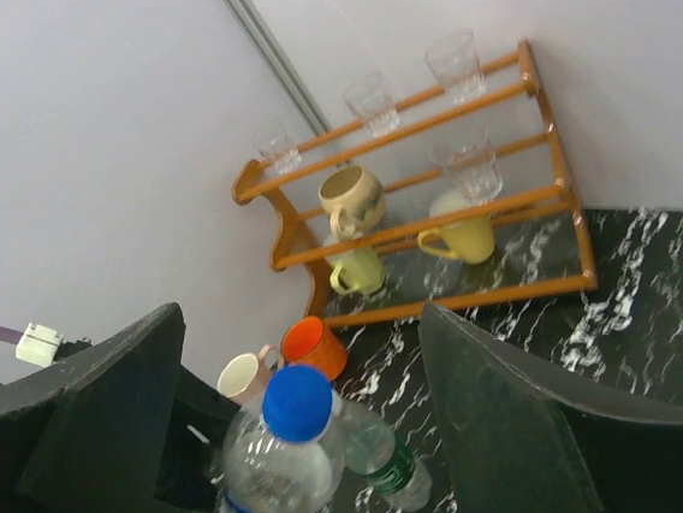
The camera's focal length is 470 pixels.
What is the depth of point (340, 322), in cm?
87.4
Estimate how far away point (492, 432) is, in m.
0.090
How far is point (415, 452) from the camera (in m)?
0.633
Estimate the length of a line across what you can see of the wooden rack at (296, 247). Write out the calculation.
Real span ≈ 48.9 cm
Edge pixels: (271, 261), (566, 161)
Span in the image = √((566 − 271)² + (261 − 161)²) = 311 px
